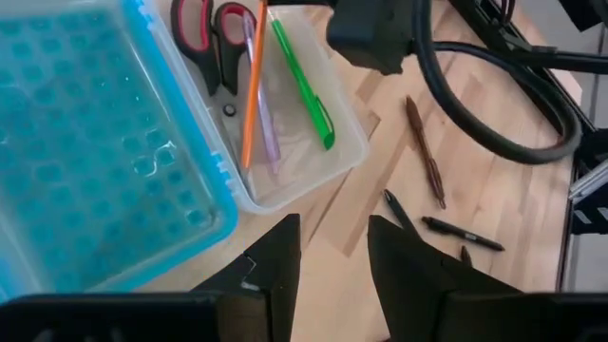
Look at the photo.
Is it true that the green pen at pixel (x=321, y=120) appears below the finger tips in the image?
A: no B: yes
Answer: A
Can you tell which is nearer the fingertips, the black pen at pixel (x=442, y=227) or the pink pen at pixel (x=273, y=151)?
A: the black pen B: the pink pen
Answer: B
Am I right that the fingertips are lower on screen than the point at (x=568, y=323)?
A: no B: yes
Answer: A
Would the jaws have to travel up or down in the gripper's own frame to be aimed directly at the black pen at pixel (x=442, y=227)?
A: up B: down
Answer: B
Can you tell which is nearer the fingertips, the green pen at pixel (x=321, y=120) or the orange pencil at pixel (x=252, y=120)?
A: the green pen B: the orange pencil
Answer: B
